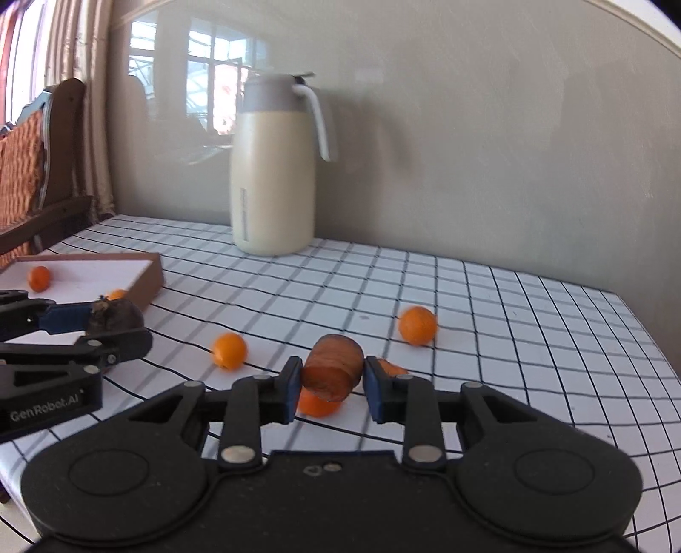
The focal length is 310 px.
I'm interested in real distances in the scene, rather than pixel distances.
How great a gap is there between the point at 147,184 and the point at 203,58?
34.0cm

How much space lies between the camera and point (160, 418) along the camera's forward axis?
0.239 ft

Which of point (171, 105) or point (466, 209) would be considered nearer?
point (466, 209)

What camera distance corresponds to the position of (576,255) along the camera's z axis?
17.97 inches

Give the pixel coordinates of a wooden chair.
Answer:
[47, 170]

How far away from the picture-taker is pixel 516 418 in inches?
2.79

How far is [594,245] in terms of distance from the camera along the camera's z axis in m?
0.43

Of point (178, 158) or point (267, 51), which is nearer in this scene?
point (267, 51)

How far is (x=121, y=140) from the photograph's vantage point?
63.3cm

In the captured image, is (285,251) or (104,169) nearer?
(285,251)

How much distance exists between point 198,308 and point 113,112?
0.70 m

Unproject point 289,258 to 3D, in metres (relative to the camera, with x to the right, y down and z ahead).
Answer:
(-0.065, -0.048, 0.481)

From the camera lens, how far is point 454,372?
0.28 meters

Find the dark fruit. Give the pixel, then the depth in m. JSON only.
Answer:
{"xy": [117, 317], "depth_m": 0.161}

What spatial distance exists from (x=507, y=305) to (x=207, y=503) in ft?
1.42

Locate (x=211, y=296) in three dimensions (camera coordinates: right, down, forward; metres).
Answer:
(-0.150, 0.008, 0.378)

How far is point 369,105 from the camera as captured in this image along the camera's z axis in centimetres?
46.5

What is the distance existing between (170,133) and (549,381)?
31.72 inches

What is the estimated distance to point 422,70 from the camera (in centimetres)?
41.1
